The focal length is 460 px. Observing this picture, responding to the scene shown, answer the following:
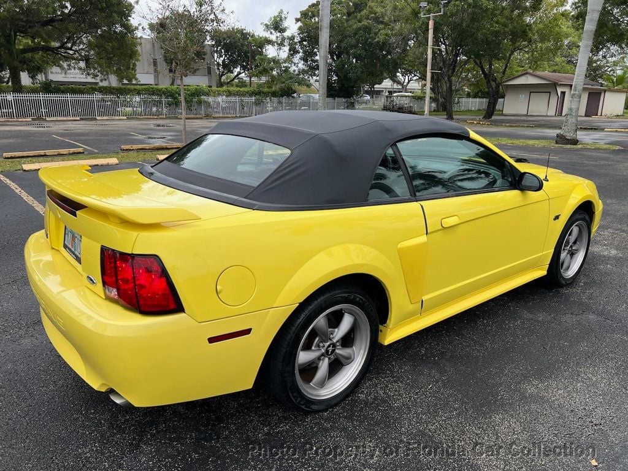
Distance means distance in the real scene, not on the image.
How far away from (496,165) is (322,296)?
1904 mm

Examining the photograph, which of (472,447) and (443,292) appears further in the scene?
(443,292)

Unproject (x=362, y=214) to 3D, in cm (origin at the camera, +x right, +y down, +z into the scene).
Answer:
(26, -11, 247)

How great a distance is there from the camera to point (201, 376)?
6.73ft

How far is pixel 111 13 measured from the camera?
2578 cm

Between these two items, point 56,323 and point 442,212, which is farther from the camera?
point 442,212

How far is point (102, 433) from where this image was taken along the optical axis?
2.32m

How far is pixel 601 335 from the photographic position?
3.41 meters

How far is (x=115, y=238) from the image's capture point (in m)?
1.97

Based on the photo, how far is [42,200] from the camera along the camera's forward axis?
6840 millimetres

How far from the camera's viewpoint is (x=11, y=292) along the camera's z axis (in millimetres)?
3859

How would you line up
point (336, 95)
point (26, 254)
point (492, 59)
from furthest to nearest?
1. point (336, 95)
2. point (492, 59)
3. point (26, 254)

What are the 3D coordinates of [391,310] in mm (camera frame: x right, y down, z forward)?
(446, 428, 2664)

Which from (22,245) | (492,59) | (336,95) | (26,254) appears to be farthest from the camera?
(336,95)

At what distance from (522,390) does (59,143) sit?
15086 millimetres

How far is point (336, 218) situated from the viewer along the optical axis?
236 centimetres

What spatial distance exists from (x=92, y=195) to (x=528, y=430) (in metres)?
2.51

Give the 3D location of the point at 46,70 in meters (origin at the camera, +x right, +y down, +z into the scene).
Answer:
(-25.17, -15.48, 43.56)

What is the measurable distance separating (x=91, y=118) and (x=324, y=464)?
28017 millimetres

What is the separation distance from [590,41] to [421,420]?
16332mm

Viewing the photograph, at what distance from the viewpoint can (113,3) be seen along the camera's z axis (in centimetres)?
2559

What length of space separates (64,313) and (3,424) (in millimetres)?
784

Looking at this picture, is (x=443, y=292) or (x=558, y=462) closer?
(x=558, y=462)
